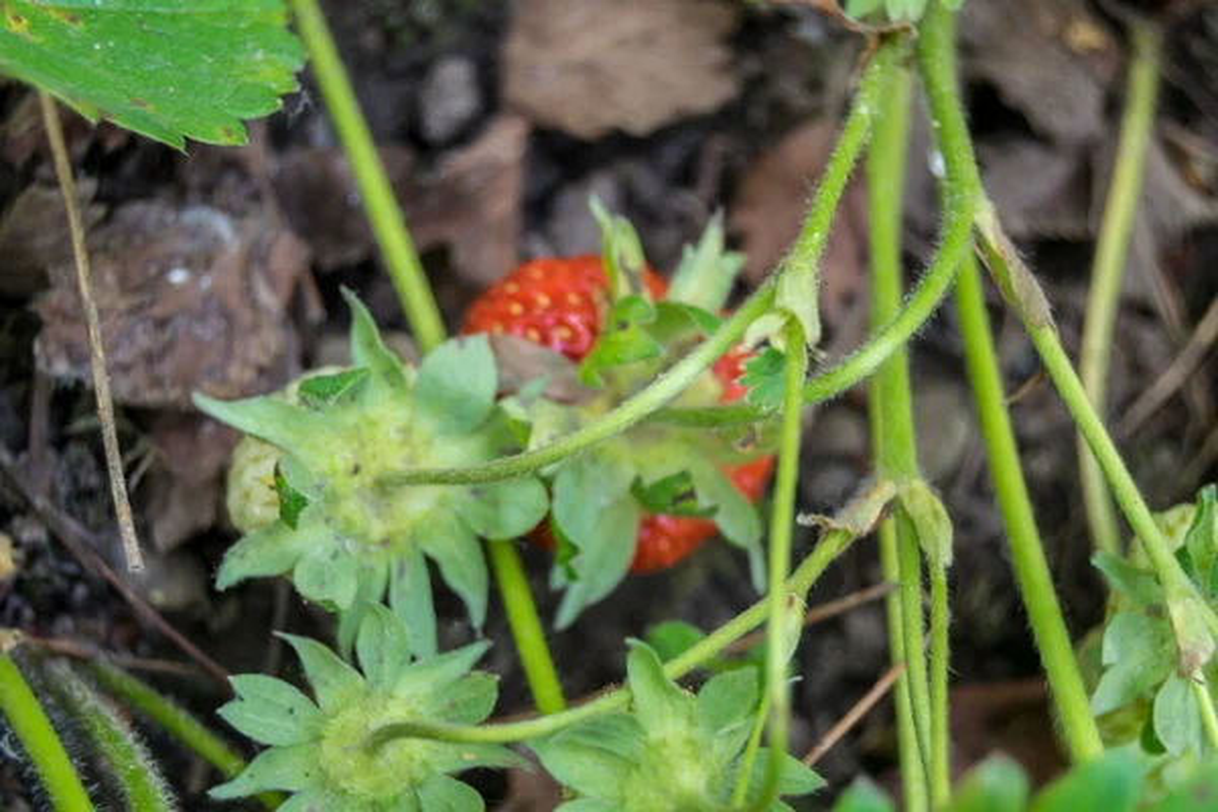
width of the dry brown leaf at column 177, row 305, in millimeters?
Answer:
26
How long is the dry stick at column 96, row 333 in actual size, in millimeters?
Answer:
44
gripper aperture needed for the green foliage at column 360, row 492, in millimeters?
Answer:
28
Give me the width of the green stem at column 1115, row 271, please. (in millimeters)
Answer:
3
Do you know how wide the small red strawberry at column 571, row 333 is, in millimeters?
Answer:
30
